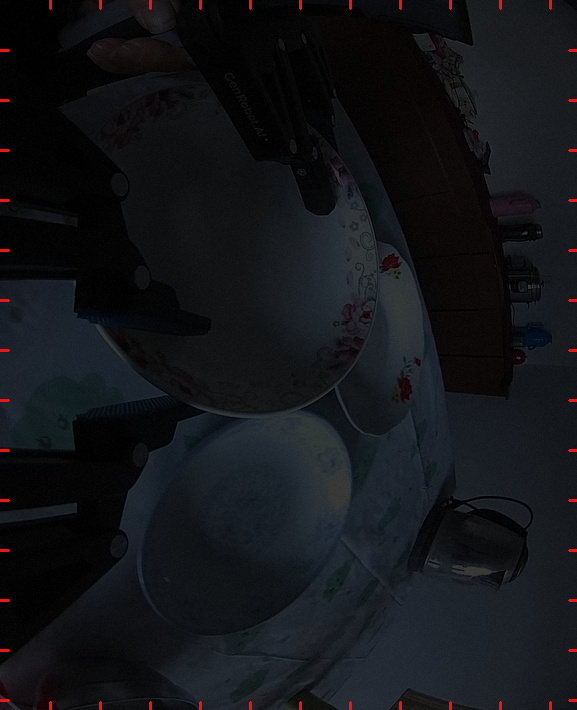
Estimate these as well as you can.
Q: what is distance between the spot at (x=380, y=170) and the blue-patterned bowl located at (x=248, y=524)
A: Approx. 192.2 cm.
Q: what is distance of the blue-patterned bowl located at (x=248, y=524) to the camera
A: Approx. 19.5 cm.
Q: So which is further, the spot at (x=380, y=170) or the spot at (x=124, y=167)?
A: The spot at (x=380, y=170).
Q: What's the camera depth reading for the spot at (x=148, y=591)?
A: Approx. 11.2 cm.
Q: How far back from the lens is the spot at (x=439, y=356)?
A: Approx. 219.3 cm.
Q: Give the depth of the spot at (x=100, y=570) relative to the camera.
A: Approx. 5.0 cm.
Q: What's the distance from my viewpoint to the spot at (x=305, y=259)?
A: Approx. 17.9 cm.
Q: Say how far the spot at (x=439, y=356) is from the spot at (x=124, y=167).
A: Approx. 243.3 cm.
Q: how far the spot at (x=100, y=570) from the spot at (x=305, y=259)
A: Approx. 17.7 cm.
